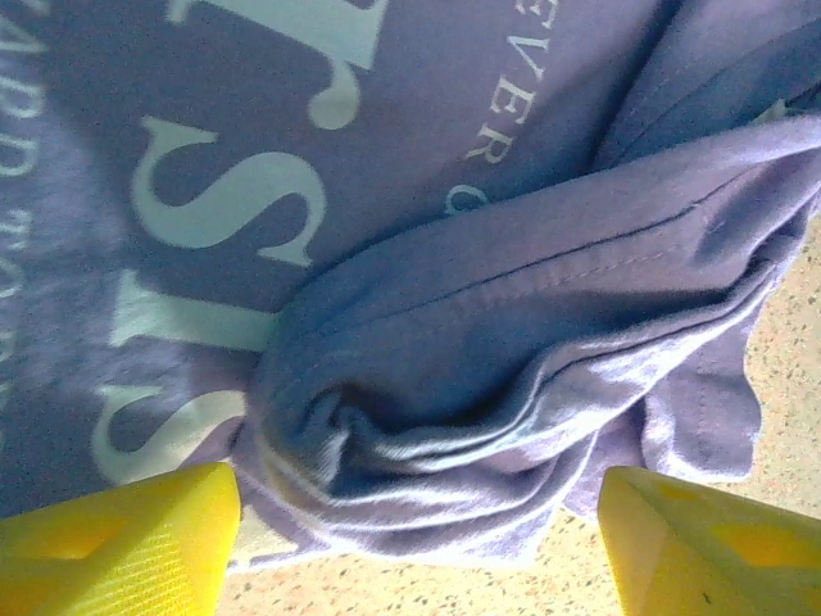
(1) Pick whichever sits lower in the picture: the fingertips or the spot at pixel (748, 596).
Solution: the spot at pixel (748, 596)
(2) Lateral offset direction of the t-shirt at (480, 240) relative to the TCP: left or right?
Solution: right
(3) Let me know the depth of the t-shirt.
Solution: 9.9 cm
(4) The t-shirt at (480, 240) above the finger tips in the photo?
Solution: yes
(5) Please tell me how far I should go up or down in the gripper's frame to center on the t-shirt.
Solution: 4.0 cm up
